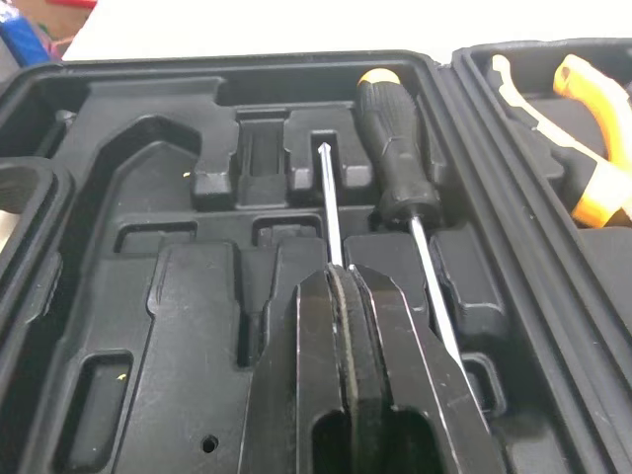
For the point at (360, 76) and the black-handled screwdriver seen at (395, 149), how much farther from the camera is the first, in mm? -> 39
How far away from the viewer does the point at (547, 186) sit, in mm? -> 123
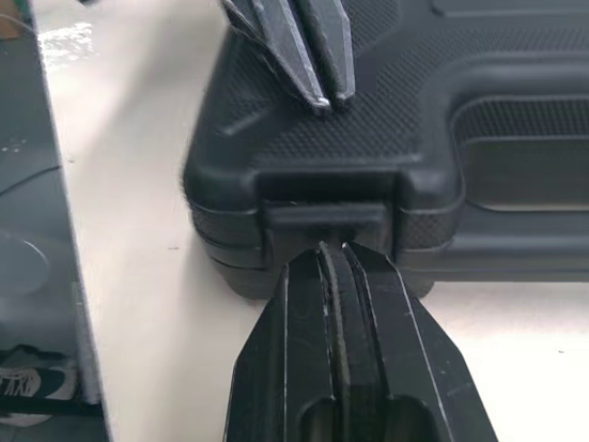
How far away from the viewer does the latch seen at (324, 212) sit, in mm? -> 104
